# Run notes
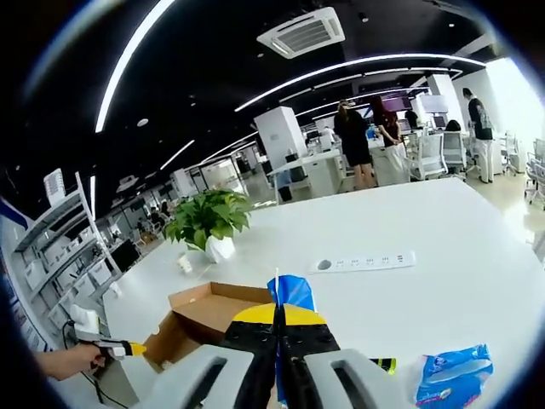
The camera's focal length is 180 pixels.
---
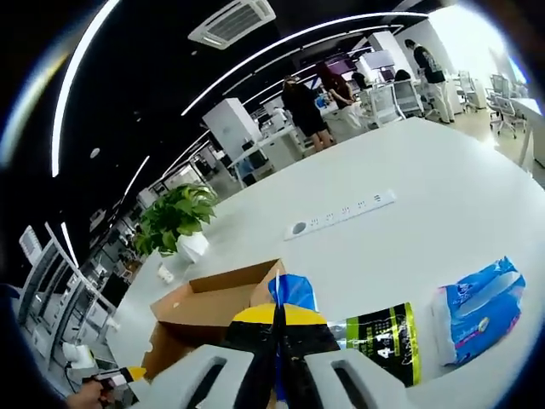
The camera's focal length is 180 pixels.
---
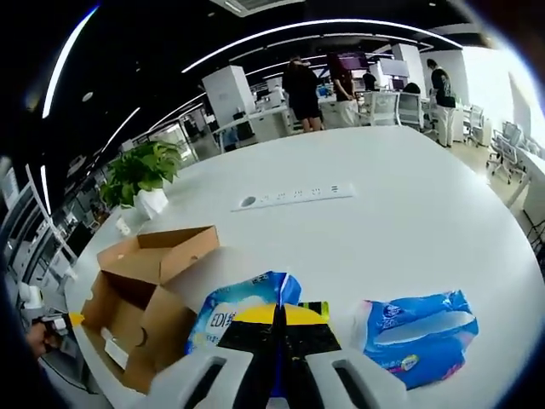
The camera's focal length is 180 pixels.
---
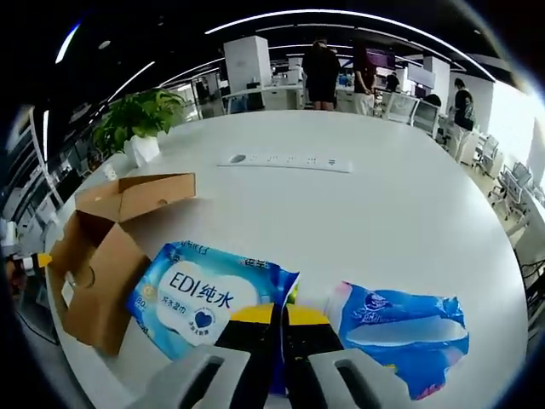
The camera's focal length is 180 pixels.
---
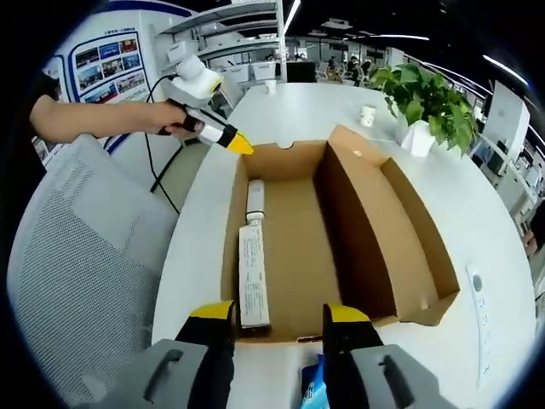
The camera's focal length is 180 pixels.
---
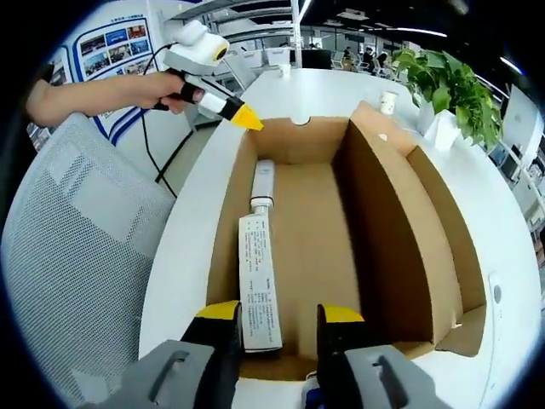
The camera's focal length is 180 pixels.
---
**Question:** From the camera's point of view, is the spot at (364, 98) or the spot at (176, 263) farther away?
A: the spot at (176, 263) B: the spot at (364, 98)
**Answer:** B

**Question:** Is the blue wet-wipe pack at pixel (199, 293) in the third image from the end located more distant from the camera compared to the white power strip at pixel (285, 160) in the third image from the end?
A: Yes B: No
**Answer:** B

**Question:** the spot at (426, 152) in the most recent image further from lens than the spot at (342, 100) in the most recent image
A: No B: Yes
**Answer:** A

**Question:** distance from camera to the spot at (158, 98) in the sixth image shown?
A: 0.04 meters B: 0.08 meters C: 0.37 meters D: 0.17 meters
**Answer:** D

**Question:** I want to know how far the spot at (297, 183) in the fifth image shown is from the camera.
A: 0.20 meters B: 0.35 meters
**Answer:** B

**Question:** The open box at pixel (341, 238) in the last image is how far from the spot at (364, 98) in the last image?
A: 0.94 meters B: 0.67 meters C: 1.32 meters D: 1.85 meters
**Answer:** B

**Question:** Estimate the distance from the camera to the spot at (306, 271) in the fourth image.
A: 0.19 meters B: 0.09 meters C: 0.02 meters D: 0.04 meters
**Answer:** A

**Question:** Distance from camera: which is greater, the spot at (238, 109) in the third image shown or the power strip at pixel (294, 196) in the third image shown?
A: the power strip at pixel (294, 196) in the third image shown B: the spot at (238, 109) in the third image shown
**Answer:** B

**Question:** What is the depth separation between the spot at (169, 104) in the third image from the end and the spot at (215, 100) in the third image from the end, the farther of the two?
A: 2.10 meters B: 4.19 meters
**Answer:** B

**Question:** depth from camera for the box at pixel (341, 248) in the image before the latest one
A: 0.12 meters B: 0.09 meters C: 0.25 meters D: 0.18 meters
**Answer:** C

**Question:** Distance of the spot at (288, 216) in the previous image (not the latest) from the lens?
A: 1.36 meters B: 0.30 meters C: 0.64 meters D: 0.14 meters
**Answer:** B

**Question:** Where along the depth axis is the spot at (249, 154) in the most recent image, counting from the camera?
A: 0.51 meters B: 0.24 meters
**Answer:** B

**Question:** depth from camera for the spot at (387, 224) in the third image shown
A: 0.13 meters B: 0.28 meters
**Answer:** B

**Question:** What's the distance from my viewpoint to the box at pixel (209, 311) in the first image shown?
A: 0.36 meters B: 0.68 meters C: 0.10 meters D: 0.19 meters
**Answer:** A

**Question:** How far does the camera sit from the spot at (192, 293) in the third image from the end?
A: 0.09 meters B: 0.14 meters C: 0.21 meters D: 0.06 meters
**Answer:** B

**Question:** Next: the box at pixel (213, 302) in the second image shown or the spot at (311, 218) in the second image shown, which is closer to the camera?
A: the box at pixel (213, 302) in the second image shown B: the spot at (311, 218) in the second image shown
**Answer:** A

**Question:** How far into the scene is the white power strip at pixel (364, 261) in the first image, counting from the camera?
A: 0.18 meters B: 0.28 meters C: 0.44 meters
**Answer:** C

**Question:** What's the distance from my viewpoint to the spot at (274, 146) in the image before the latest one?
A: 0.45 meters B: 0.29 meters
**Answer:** B

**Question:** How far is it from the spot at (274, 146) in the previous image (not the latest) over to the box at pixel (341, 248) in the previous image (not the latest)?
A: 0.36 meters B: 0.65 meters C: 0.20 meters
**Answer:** C

